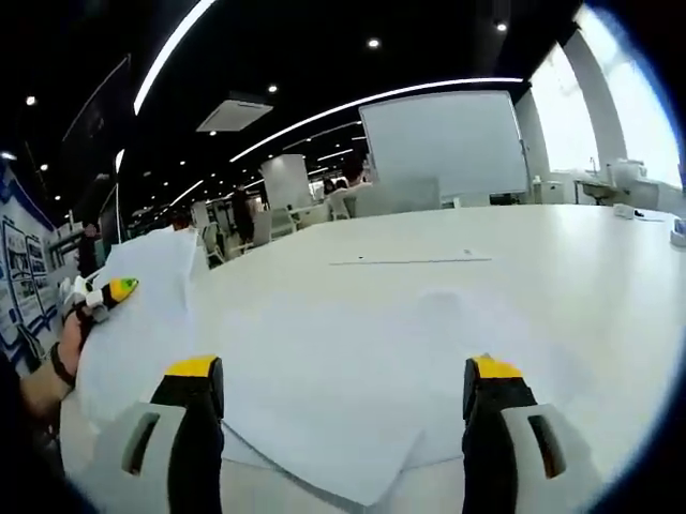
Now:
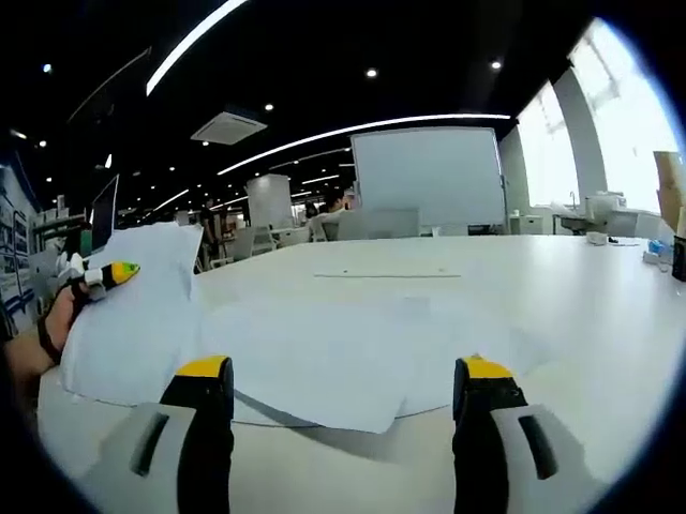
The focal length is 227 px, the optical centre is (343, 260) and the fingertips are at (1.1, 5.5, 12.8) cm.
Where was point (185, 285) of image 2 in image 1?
[181, 297]
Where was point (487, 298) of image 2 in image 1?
[515, 291]
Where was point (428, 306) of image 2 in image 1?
[449, 302]
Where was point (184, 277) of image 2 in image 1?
[180, 289]
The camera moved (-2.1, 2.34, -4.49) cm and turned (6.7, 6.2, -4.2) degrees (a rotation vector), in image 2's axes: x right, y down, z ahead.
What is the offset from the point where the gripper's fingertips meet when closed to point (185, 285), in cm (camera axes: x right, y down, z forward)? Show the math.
Match in image 1: (181, 297)
Lens distortion: too large to triangulate
Depth ≈ 24.1 cm
Right of the camera ≈ -20.4 cm
Down from the camera ≈ 3.2 cm
From the fingertips = (right, down, depth) − fingertips = (-20.4, 3.2, 24.1) − (1.1, 5.5, 12.8) = (-21.5, -2.3, 11.3) cm
Between the fingers? no
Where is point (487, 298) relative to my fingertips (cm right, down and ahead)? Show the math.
Match in image 1: (515, 291)
Lens distortion: too large to triangulate
Depth ≈ 25.8 cm
Right of the camera ≈ 19.3 cm
Down from the camera ≈ 5.1 cm
From the fingertips = (right, down, depth) − fingertips = (19.3, 5.1, 25.8) − (1.1, 5.5, 12.8) = (18.2, -0.4, 13.0) cm
Between the fingers? no
